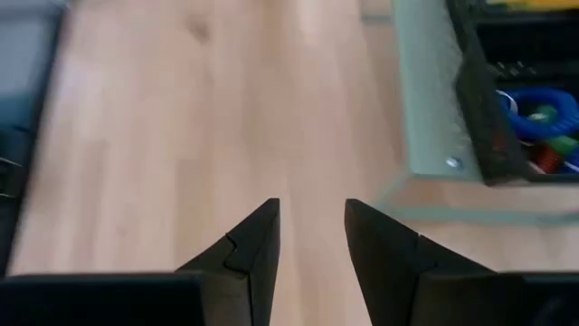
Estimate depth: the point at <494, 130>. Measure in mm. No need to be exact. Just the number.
172
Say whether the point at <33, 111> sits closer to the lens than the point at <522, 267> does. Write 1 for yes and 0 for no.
0
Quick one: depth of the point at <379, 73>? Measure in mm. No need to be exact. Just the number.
423
